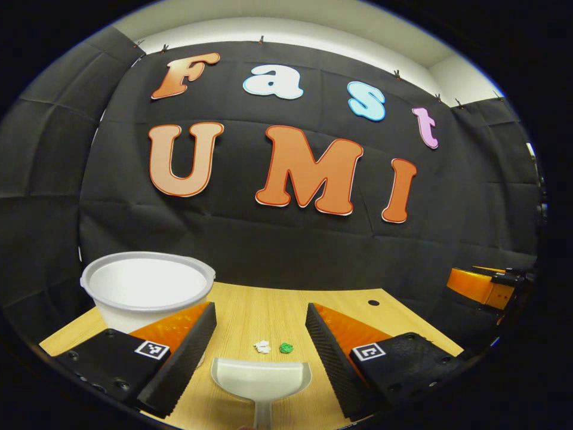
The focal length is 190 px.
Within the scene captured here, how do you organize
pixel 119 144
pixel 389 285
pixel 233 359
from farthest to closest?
pixel 389 285
pixel 119 144
pixel 233 359

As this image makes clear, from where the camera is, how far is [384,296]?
76.4cm

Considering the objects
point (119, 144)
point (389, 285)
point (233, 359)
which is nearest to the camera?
point (233, 359)

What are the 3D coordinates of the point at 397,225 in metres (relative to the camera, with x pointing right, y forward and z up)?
(0.507, 0.759, -0.050)

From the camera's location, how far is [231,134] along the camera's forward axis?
1.977 feet

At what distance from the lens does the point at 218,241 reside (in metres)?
0.67

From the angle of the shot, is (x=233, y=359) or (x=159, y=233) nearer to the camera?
(x=233, y=359)

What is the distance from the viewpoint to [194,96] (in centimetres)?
55.4

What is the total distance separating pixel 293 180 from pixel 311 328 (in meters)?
0.58

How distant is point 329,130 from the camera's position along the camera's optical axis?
2.099ft

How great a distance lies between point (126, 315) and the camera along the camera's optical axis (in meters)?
0.14

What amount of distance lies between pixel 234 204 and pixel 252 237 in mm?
151

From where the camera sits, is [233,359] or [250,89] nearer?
[233,359]

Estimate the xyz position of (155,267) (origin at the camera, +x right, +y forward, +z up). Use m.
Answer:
(-0.275, 0.322, -0.128)

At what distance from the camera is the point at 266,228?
2.253ft

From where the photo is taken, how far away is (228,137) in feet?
1.98

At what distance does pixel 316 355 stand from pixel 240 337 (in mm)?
218

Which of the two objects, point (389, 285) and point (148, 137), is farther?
point (389, 285)

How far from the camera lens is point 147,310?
151mm

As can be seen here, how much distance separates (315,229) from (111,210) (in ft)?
2.80

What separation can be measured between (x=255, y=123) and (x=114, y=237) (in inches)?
31.52

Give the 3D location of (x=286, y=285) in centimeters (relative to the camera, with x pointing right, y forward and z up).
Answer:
(0.8, 74.9, -33.2)

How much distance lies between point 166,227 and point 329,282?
2.353 ft
